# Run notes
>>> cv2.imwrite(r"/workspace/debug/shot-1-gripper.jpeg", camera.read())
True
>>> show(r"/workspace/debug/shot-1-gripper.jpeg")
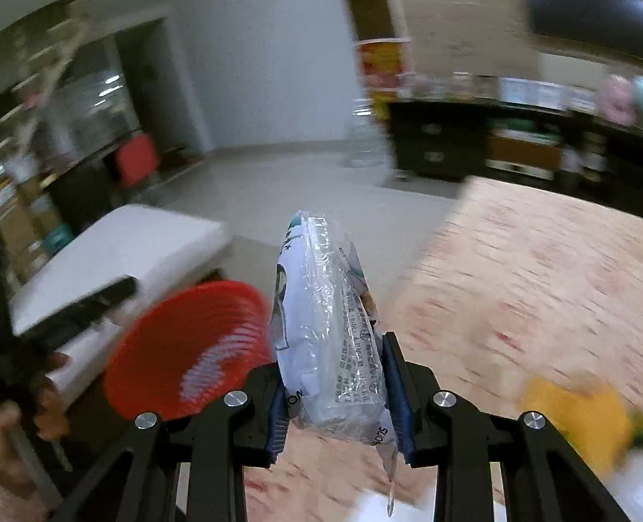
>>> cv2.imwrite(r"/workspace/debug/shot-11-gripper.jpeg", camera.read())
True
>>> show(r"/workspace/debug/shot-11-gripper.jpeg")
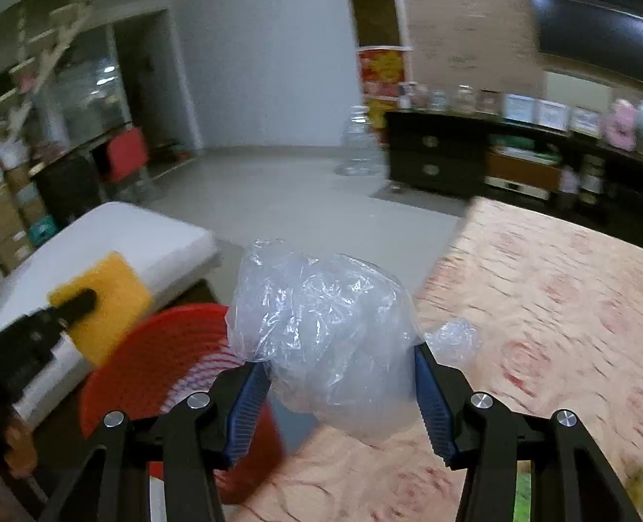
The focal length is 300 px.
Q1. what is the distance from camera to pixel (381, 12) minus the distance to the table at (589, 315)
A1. Approximately 104.4 centimetres

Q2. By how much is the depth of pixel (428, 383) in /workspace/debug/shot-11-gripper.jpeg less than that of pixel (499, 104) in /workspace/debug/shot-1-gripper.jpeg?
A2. 89.4 centimetres

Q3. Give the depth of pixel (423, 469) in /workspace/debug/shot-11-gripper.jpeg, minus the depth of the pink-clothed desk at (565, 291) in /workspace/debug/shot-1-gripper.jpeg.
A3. -8.9 centimetres

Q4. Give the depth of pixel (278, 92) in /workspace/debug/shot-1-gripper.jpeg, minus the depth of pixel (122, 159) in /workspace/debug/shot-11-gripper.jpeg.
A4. 45.6 centimetres

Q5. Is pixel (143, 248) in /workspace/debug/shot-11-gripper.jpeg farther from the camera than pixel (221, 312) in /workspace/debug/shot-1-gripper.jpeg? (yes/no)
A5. Yes

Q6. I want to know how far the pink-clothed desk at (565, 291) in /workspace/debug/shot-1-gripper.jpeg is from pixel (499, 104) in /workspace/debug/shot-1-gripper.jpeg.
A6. Approximately 108.1 centimetres

